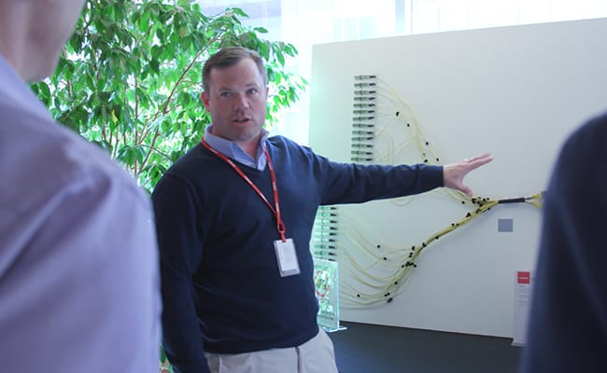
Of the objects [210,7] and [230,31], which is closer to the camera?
[230,31]

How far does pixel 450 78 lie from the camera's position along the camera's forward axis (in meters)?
3.62

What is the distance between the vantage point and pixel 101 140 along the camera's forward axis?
10.4 ft

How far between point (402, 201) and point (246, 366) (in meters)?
2.11

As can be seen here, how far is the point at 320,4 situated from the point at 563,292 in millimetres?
4071

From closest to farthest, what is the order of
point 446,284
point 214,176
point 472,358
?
point 214,176
point 472,358
point 446,284

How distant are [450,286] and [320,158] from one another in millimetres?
1733

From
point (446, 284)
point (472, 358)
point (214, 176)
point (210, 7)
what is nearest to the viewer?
point (214, 176)

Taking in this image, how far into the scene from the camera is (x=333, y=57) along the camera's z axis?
397 centimetres

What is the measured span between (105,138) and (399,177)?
152 cm

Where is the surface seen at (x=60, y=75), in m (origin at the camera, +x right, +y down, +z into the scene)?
(-1.22, -0.56, 2.96)

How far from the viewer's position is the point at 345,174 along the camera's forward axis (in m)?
2.24

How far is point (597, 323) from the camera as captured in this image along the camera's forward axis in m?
0.42

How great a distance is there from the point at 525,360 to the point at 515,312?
308 cm

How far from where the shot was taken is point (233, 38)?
312cm

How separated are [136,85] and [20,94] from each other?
2.77 m

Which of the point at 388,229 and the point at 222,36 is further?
the point at 388,229

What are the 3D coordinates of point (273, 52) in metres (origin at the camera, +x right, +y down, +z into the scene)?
(-0.17, -0.77, 3.38)

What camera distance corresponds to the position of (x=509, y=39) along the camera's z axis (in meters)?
3.49

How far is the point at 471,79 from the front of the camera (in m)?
3.57

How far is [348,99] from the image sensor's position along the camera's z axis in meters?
3.90

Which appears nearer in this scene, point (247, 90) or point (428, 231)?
point (247, 90)

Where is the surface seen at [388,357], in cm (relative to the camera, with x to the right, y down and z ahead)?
(44, 89, 305)
